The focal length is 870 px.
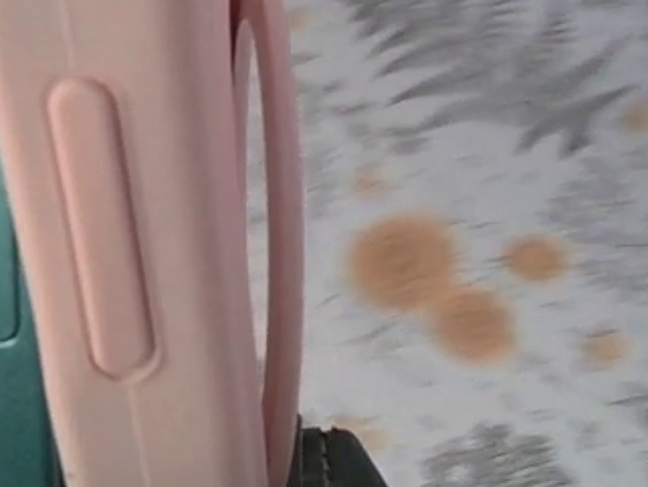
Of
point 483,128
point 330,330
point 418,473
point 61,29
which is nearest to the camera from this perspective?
point 61,29

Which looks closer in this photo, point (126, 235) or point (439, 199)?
point (126, 235)

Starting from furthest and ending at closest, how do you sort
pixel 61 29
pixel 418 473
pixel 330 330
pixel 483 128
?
pixel 483 128 → pixel 330 330 → pixel 418 473 → pixel 61 29

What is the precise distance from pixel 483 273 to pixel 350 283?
0.06 meters

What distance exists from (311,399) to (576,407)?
0.337 ft

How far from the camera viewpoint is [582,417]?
342 mm

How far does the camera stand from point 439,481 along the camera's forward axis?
34.2 centimetres

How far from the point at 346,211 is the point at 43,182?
357 millimetres

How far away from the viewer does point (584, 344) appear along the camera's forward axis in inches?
13.92

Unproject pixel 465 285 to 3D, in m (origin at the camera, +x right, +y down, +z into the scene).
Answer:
(0.058, 0.017, 0.374)

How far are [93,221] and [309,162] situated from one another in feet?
1.22

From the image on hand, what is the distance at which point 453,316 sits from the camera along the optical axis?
14.52 inches

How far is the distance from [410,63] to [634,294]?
0.15m

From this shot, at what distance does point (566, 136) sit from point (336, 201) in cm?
10.6

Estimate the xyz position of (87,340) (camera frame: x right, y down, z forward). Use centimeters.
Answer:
(-1.3, 0.5, 4.8)

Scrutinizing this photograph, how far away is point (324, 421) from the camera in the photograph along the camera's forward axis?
0.36 meters

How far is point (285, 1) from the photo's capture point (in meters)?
0.46

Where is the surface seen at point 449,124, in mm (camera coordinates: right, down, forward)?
(57, -56, 409)

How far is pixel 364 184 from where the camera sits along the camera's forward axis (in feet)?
1.32

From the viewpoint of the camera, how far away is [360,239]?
393 mm

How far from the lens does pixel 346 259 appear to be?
1.277 feet

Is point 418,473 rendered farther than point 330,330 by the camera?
No

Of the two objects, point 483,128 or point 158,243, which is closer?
point 158,243
